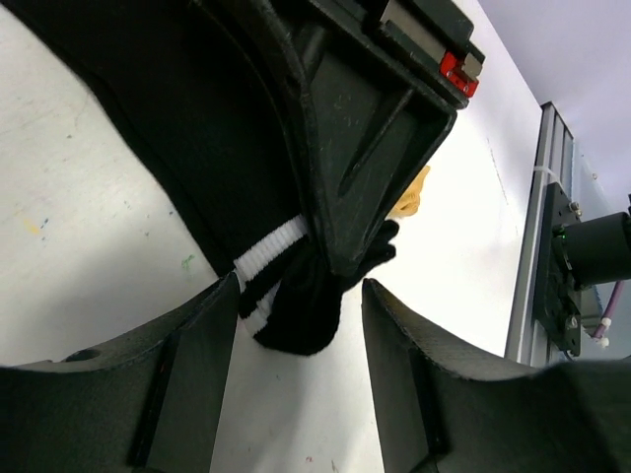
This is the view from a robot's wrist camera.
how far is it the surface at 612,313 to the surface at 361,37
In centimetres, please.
The 3D distance between the surface at 612,313 and the surface at 361,37 comes to 51.2 centimetres.
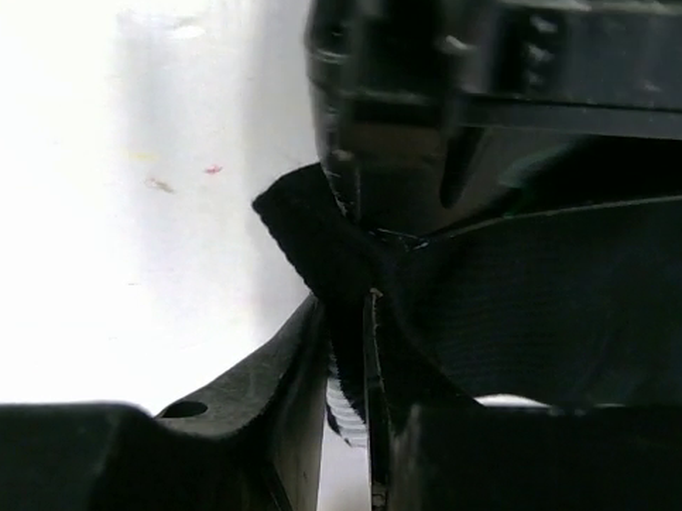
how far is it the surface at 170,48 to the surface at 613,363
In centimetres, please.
The 3D distance between the surface at 170,48 and the surface at 613,363 comes to 16.1 centimetres.
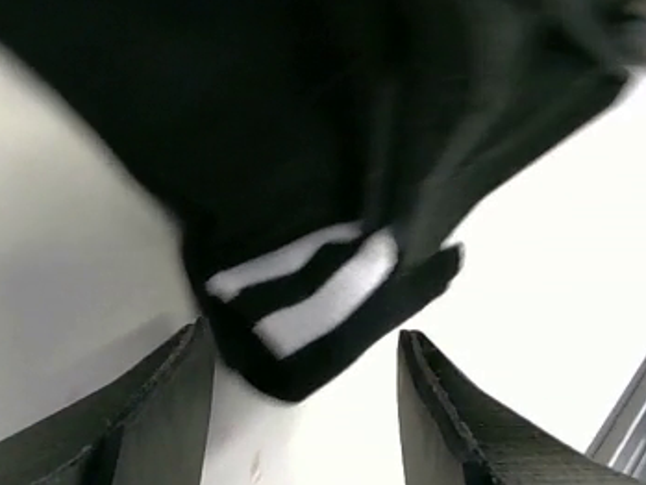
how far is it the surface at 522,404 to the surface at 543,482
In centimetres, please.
The 3D distance between the surface at 522,404 and the surface at 543,482 comes to 22.1 centimetres.
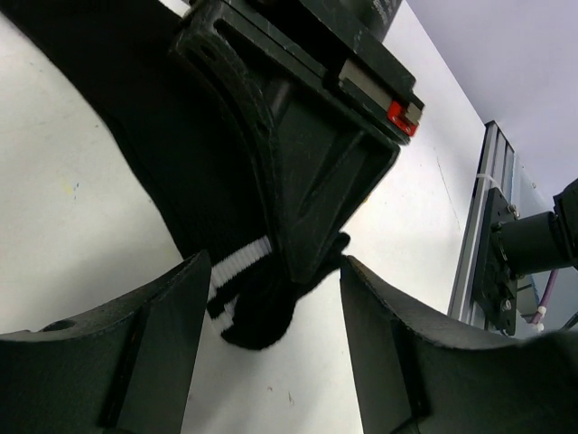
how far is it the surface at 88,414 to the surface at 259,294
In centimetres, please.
The 3D distance between the surface at 88,414 and the surface at 259,294 comes to 12.1 centimetres.
